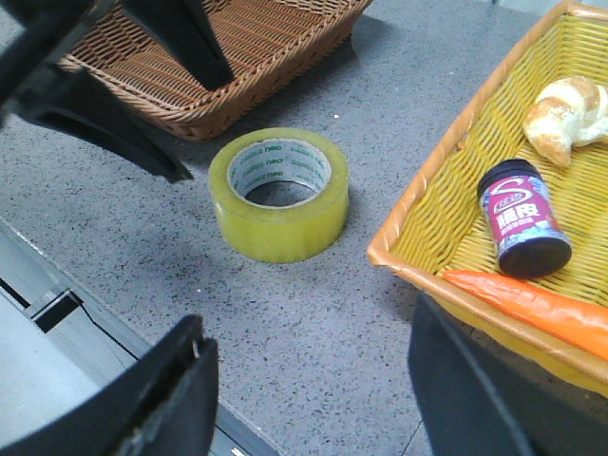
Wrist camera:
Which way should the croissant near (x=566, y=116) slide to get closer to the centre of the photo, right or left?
Left.
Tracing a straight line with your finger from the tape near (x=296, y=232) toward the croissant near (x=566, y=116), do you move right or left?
Right.
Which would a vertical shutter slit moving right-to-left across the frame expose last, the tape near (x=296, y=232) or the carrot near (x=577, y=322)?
The tape.
